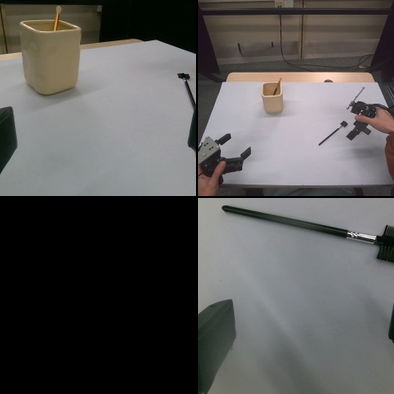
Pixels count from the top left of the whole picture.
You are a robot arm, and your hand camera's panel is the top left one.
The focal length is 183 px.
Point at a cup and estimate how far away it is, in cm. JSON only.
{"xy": [50, 57], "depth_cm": 28.1}
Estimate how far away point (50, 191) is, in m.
0.180
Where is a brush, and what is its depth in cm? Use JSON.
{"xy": [188, 88], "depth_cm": 38.3}
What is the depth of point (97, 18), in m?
1.827
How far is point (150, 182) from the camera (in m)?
0.197
